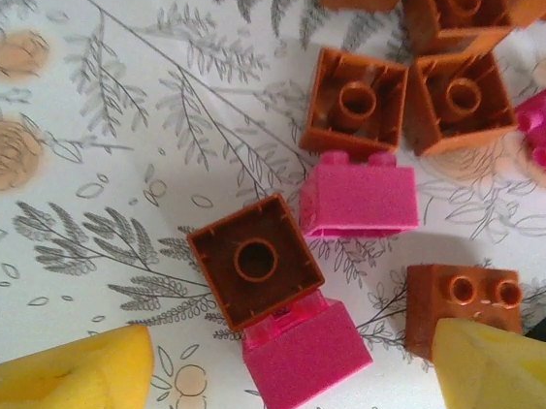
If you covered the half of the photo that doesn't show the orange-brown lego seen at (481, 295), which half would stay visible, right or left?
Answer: Right.
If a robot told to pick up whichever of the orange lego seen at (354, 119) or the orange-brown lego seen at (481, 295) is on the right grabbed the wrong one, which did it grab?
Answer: The orange lego.
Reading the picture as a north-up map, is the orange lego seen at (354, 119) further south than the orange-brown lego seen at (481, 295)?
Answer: No.
